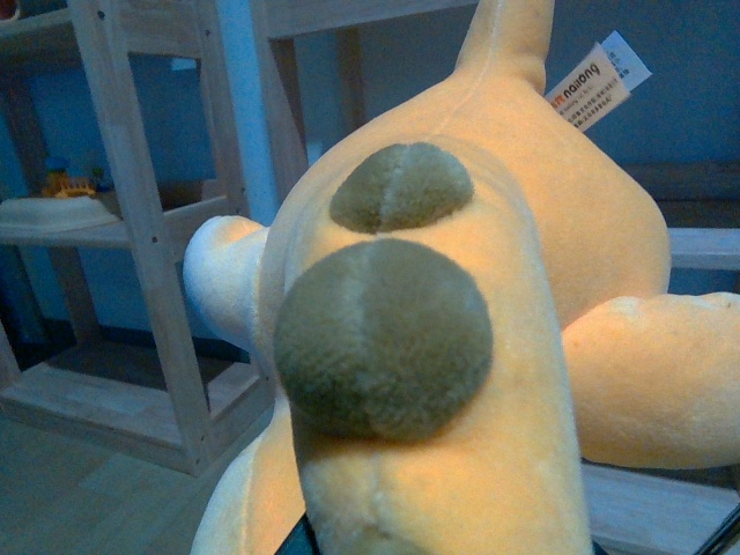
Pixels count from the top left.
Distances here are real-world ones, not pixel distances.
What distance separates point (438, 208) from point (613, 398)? The vector from point (438, 208) to point (613, 398) has a length of 7.0 centimeters.
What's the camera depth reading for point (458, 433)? The depth of point (458, 433) is 6.3 centimeters.
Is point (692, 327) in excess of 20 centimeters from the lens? no
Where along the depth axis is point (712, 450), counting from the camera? Measured from the camera, point (712, 450) is 10.3 centimeters away.
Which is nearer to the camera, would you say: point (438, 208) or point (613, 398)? Looking at point (438, 208) and point (613, 398), what sits nearer the lens is point (438, 208).
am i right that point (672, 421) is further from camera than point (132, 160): no
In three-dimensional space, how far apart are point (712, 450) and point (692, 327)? A straight line from point (712, 450) to point (692, 327) would be 2.8 centimeters long.
